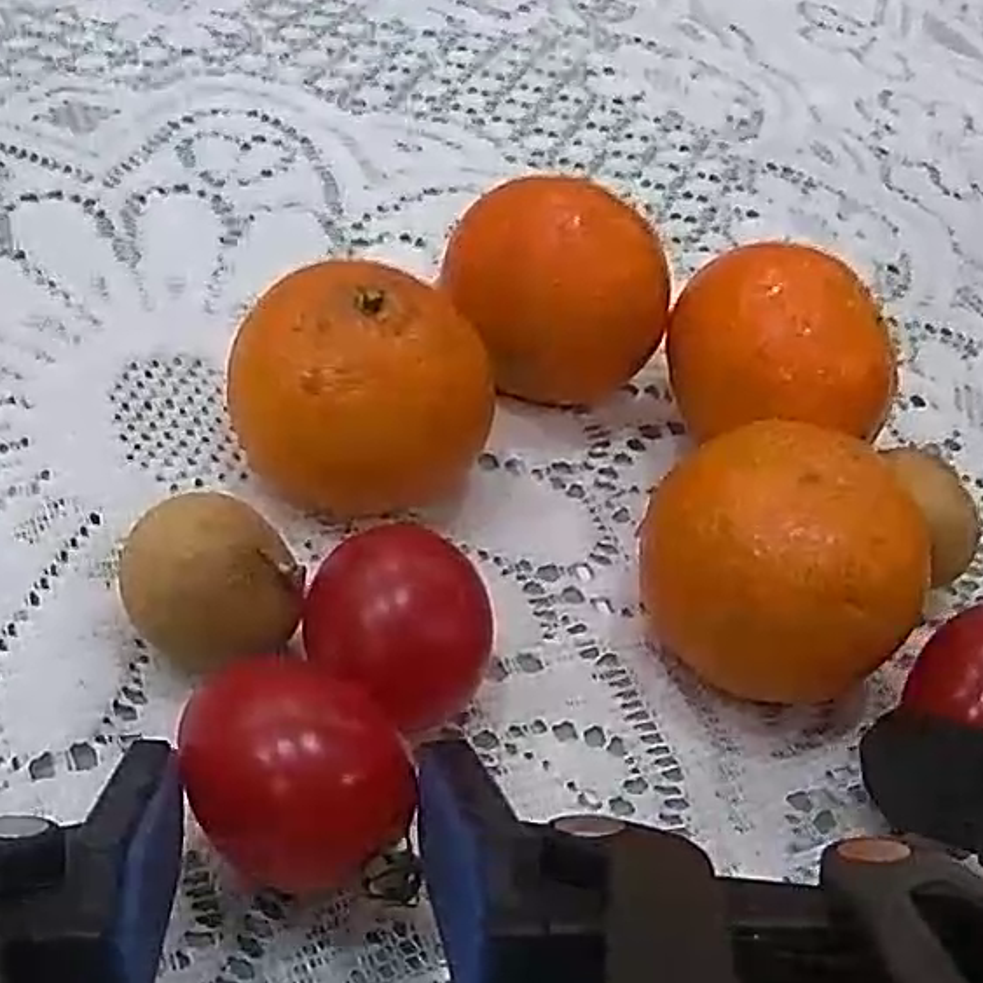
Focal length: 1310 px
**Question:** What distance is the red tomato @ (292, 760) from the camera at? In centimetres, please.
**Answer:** 15.9cm

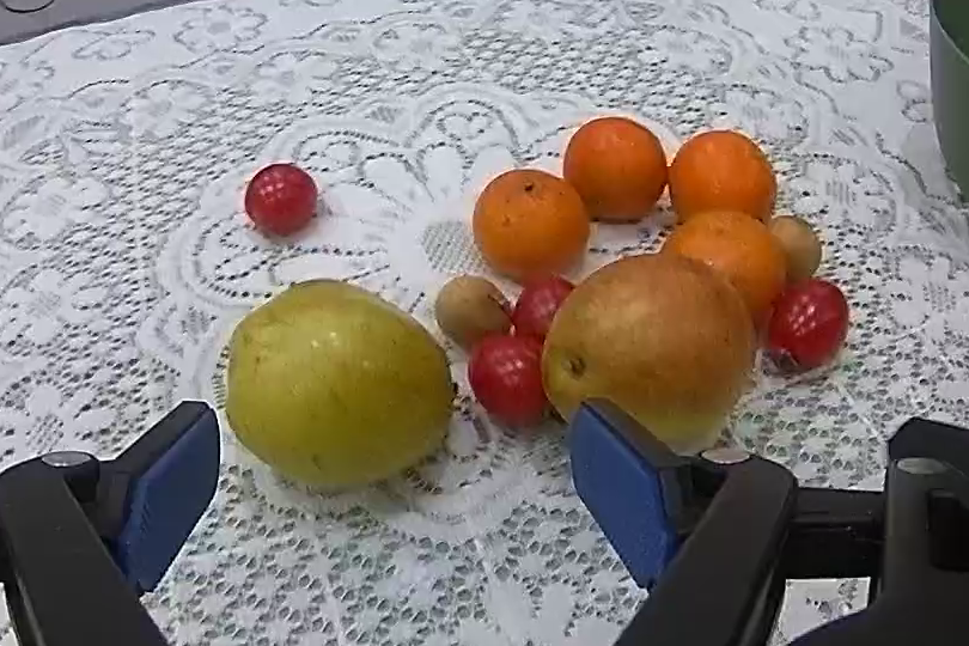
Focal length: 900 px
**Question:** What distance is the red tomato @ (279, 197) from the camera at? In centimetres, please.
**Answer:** 37.9cm

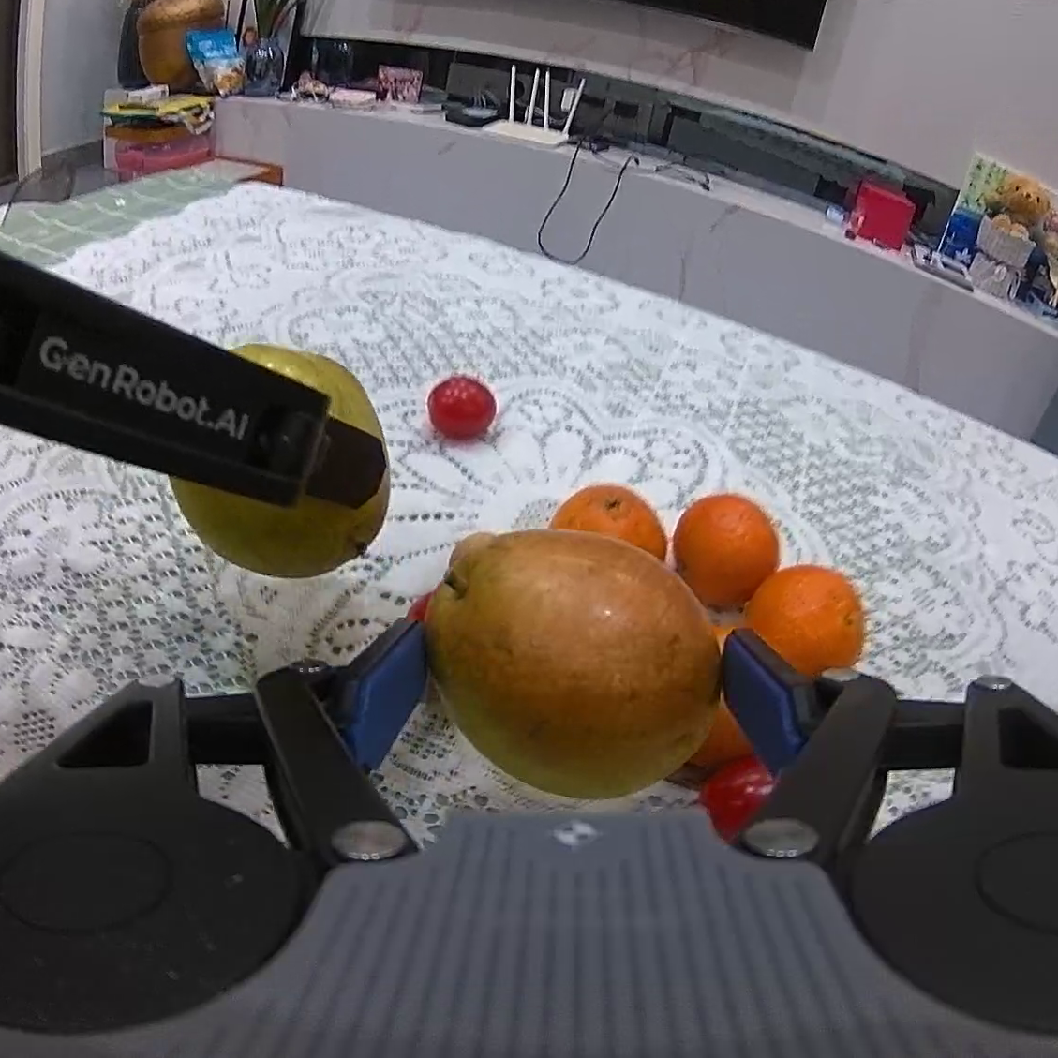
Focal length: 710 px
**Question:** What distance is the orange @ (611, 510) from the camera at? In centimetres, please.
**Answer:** 25.7cm

